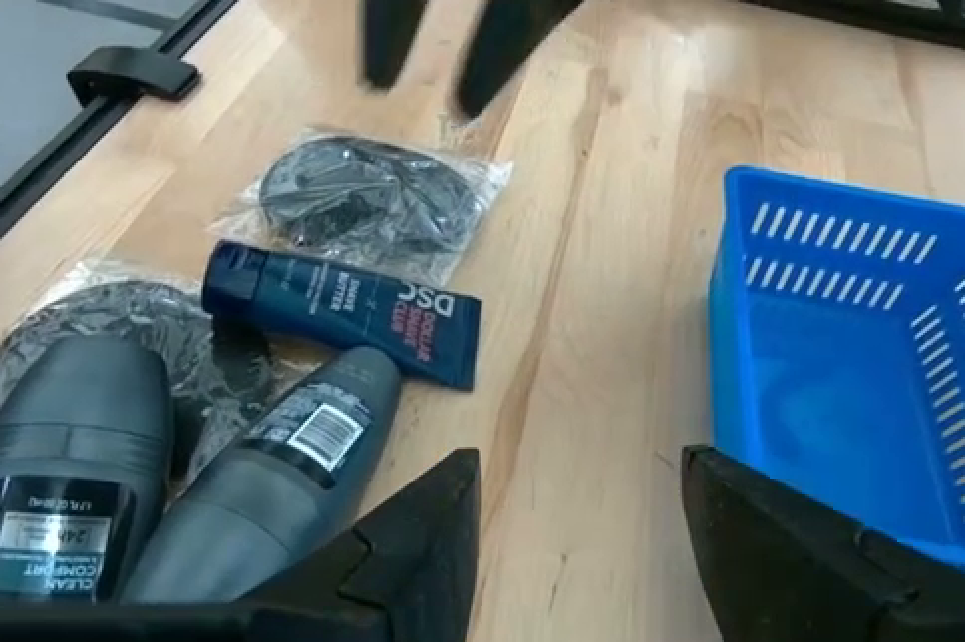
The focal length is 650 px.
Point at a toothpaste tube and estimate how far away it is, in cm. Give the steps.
Position in the image: (308, 298)
Opposite edges: (206, 277), (477, 345)
Apparent size = sqrt((477 - 206)^2 + (345 - 277)^2) = 279 px
Real size: about 10.2 cm
Depth = focal length * real size / apparent size = 650 * 10.2 / 279 = 23.8 cm
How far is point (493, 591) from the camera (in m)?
0.21
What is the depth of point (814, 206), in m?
0.26
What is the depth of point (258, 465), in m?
0.18
